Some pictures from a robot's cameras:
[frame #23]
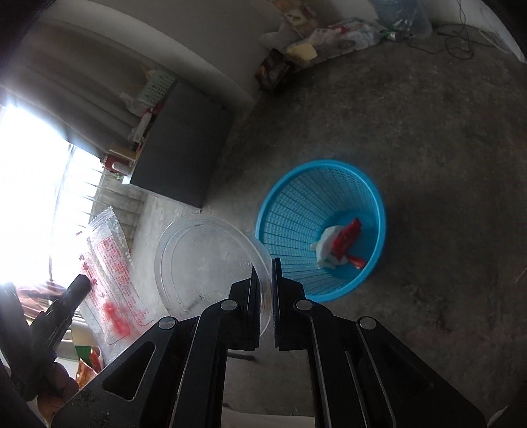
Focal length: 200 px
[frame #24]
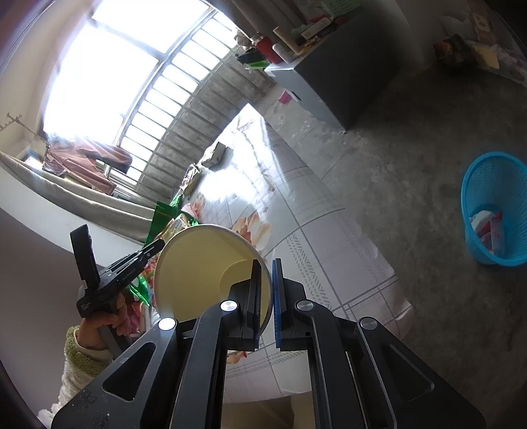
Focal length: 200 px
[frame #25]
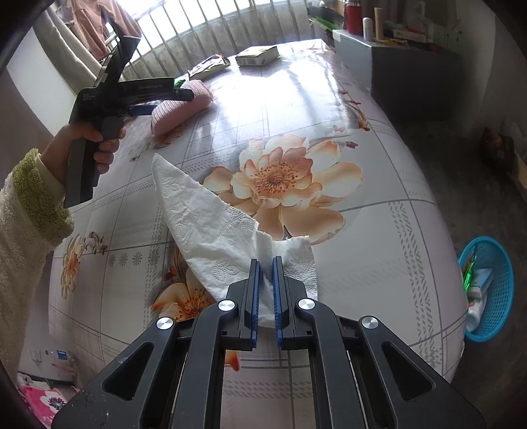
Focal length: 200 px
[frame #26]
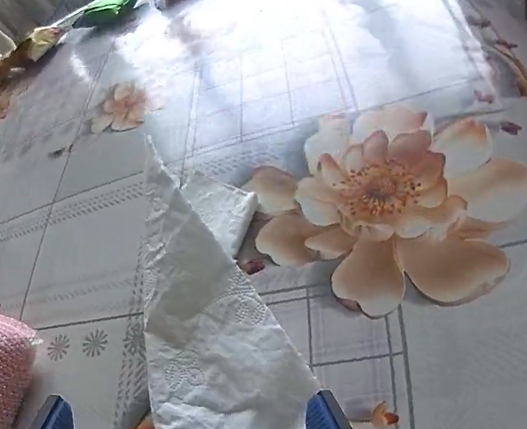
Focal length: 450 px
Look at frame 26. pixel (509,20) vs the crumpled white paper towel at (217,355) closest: The crumpled white paper towel at (217,355).
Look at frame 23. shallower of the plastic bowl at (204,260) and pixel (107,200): The plastic bowl at (204,260).
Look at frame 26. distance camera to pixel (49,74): 42.4 cm.
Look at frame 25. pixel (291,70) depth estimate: 25.8 cm.
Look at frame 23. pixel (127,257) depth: 16.3 cm.
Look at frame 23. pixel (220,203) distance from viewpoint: 90.3 cm.
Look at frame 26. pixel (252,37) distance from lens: 30.6 cm.
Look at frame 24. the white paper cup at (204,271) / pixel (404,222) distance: 62.6 cm.
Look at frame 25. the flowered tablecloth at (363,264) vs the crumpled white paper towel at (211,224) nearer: The flowered tablecloth.
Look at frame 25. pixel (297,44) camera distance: 33.5 cm.
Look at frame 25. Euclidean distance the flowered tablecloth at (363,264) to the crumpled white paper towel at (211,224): 10.3 cm.
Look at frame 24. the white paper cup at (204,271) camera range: 13.2 cm.
